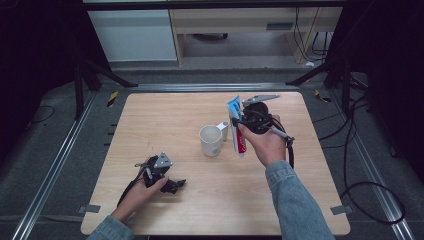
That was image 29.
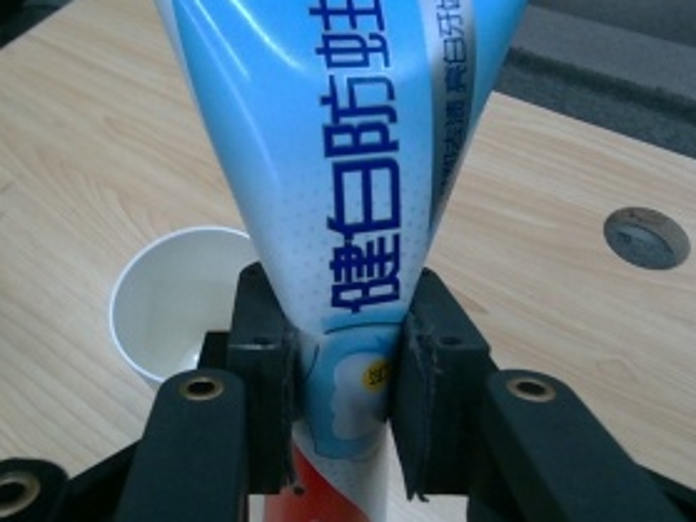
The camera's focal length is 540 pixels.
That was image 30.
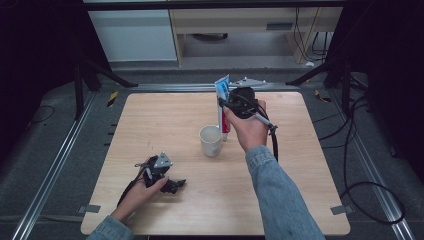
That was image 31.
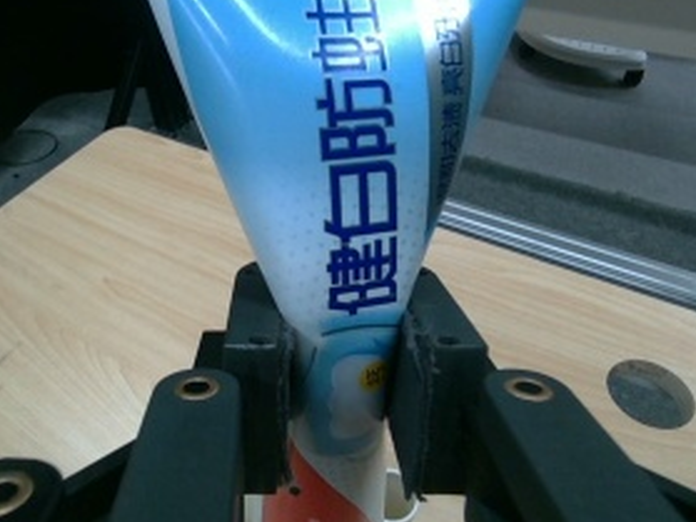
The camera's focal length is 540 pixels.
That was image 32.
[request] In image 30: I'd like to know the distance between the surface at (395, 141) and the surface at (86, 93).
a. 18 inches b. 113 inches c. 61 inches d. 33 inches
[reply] a
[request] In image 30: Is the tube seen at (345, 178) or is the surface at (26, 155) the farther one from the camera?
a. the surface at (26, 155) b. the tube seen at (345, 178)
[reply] a
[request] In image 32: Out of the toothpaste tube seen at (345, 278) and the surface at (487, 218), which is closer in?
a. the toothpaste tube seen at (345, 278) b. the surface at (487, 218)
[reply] a
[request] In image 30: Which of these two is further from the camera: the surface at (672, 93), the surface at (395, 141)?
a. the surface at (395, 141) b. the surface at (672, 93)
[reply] b
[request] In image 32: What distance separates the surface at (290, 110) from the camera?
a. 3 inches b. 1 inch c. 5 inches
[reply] a
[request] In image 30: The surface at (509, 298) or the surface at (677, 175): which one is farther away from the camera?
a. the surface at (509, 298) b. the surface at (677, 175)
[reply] b
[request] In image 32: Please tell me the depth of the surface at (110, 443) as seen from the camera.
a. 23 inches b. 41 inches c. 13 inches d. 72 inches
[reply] c
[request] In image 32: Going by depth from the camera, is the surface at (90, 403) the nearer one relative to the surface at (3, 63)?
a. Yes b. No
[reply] a
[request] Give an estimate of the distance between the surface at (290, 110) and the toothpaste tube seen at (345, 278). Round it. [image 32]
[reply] 1 inch
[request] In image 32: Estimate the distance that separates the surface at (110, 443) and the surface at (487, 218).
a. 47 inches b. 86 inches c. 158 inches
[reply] a
